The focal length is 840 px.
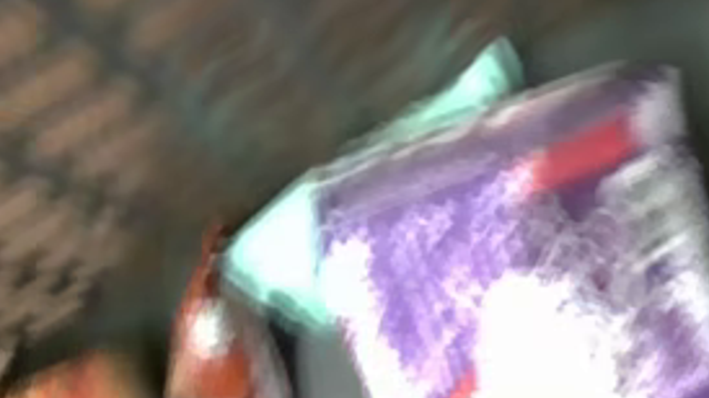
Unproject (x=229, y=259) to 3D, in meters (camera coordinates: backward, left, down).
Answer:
(-0.309, 0.042, 0.022)

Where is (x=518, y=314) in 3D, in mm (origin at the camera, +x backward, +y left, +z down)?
(-262, -52, 37)

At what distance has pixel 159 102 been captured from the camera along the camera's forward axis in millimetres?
223

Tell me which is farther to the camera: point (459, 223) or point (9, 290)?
point (9, 290)

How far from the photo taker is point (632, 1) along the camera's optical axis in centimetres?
32.4

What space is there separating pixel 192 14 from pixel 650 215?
0.152 metres

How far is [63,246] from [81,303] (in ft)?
0.189

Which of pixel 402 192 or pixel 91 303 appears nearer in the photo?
pixel 402 192

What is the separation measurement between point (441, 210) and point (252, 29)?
84 millimetres

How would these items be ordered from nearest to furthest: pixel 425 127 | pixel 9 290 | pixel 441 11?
pixel 441 11
pixel 9 290
pixel 425 127

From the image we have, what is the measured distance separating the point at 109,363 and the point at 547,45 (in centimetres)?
19.9

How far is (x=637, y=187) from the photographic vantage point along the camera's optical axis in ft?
0.856

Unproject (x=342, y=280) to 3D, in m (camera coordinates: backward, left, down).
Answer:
(-0.268, 0.002, 0.026)

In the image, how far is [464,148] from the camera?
27.4 cm

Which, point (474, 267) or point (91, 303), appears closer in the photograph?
point (474, 267)

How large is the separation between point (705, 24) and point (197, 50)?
22.2 centimetres

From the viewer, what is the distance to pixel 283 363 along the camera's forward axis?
0.339 meters

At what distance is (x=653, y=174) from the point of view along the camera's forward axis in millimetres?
261

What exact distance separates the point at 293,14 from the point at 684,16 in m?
0.193

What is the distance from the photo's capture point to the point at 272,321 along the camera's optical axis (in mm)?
338

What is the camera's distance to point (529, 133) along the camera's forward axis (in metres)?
0.265

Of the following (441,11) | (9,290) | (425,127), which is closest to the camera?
(441,11)

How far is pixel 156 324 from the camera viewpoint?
345 millimetres
